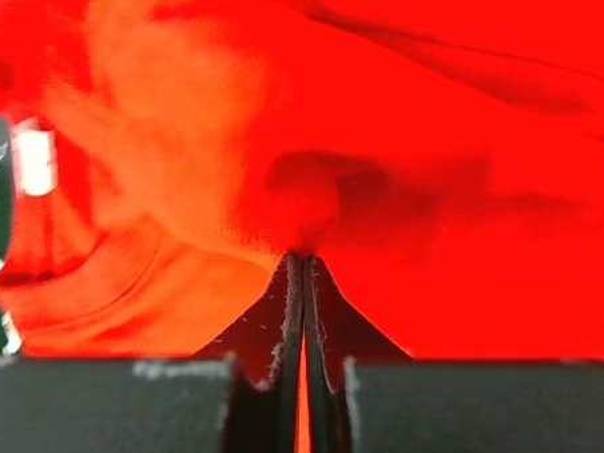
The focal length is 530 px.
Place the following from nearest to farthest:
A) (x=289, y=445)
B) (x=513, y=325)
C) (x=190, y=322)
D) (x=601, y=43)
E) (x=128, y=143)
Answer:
(x=289, y=445) → (x=601, y=43) → (x=513, y=325) → (x=128, y=143) → (x=190, y=322)

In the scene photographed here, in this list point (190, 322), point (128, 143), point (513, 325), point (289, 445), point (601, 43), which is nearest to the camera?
point (289, 445)

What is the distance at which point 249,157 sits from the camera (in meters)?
0.139

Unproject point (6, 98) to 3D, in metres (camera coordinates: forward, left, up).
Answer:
(0.156, 0.089, 0.039)

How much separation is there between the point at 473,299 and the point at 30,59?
0.147 m

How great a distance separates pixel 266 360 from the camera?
8.0cm

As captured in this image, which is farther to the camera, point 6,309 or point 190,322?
point 6,309

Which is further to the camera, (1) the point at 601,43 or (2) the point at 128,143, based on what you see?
(2) the point at 128,143

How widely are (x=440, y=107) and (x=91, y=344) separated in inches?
7.45

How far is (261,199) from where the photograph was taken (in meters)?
0.142

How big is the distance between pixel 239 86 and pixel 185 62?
0.018 metres

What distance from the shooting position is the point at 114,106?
157mm

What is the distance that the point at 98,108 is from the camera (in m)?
0.161

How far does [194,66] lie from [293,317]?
0.077 meters

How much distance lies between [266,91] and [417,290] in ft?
0.230

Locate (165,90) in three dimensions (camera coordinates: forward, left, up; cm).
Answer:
(14.6, 3.9, 3.8)

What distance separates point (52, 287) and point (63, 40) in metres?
0.122

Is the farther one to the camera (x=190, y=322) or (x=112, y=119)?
(x=190, y=322)

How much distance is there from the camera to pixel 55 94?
0.162 m

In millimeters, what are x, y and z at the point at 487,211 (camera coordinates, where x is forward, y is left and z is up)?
(134, -48, 4)

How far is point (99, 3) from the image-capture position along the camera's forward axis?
151 mm

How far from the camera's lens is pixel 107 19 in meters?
0.151

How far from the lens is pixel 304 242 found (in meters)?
0.149
